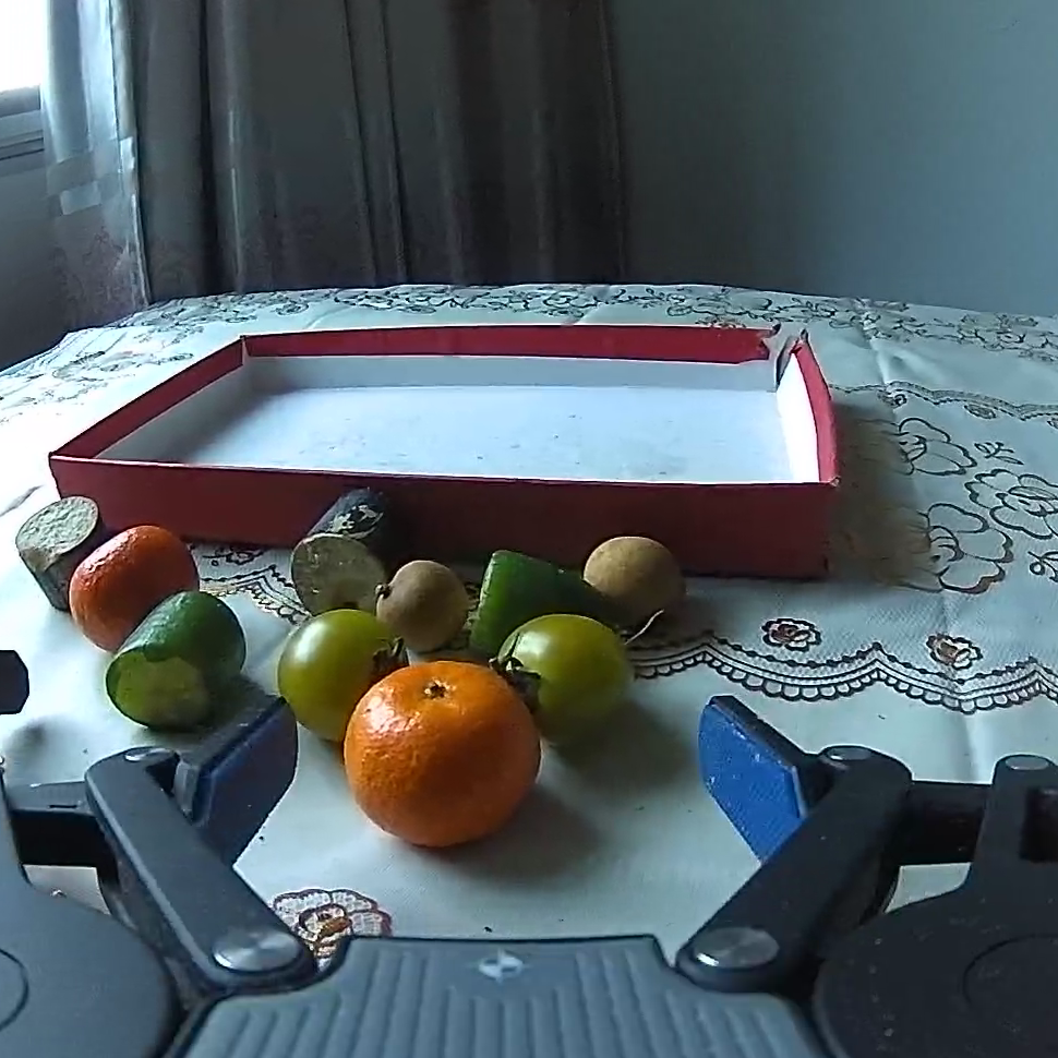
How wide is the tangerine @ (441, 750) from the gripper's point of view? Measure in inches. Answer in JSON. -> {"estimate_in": 1.7}
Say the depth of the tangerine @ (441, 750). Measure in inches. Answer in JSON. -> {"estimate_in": 6.4}
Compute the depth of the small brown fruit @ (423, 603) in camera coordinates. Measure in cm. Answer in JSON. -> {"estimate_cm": 23.3}
